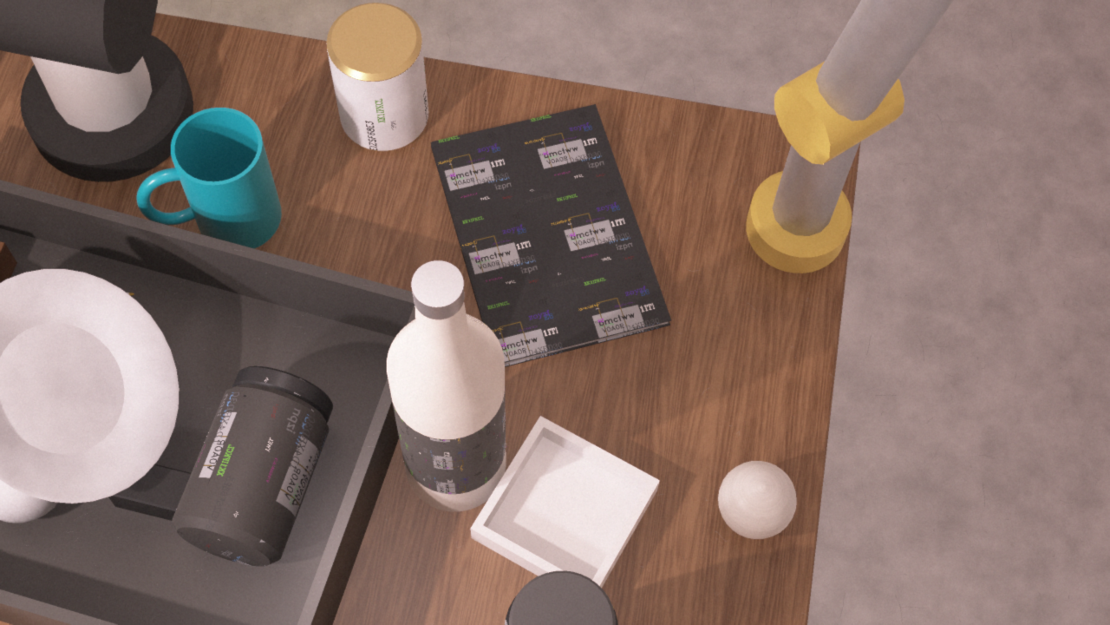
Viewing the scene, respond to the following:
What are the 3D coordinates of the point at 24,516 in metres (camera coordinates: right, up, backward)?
(-0.376, -0.144, -1.083)

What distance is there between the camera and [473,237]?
1224 millimetres

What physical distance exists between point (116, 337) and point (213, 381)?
93 millimetres

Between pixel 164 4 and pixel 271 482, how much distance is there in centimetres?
129.8

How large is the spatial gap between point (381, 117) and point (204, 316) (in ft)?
0.691

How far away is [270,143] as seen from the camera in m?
1.269

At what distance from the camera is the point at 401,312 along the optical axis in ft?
3.757

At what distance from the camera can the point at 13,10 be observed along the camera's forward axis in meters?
1.085

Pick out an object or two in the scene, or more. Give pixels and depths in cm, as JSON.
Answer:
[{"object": "bottle", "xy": [448, 395], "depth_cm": 95.3}, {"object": "jar", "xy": [255, 467], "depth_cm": 105.9}]

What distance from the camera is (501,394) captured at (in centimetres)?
99.9

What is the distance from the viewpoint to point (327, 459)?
1.146 m

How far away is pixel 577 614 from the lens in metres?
0.975

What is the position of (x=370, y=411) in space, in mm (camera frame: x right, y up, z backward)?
(-141, -76, -1164)

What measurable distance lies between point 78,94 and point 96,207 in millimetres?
96

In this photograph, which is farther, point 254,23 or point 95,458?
point 254,23

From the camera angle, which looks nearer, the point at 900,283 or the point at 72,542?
the point at 72,542

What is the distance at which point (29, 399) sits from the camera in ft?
3.468

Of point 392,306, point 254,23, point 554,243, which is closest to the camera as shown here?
point 392,306
